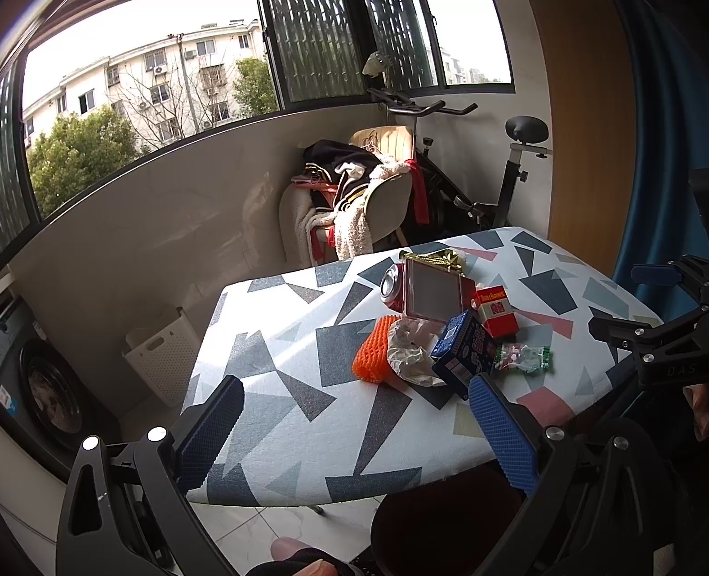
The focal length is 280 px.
Of the point at [325, 167] and the point at [544, 256], the one sitting further away is the point at [325, 167].
Of the point at [586, 300] and the point at [510, 201], the one sitting further away is the point at [510, 201].
The camera is separated from the point at [191, 211] by 40.4 inches.
The z-distance from the camera to the point at [528, 182] is 45.8 inches.
Along the camera's viewing axis, the point at [211, 189] is 41.8 inches out.
